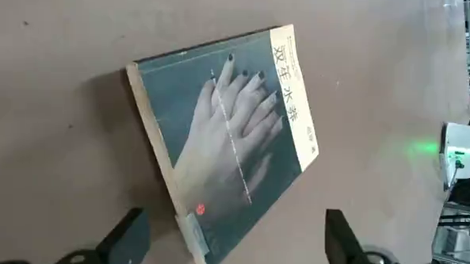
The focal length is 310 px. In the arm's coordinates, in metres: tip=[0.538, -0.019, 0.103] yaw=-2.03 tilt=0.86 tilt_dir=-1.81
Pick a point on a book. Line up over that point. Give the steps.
Book: pixel (224, 109)
Spot straight below the gripper: (139, 187)
Offset right in the image ≈ 0.061 m
Offset up in the image ≈ 0.059 m
Image right, in the arm's axes = (cos(yaw), sin(yaw)) = (cos(-2.03), sin(-2.03)) = (-0.443, -0.896)
Image up, in the arm's axes = (-sin(yaw), cos(yaw)) = (0.896, -0.443)
Move = offset right × image right + offset up × image up = 0.061 × (-0.443, -0.896) + 0.059 × (0.896, -0.443) = (0.026, -0.081) m
Goal = tip + move = (0.538, -0.019) + (0.026, -0.081) = (0.564, -0.100) m
Distance to move = √(0.026² + (-0.081)²) = 0.085 m
Lined up before moving (within 0.02 m)? 0.085 ≥ 0.02, so no
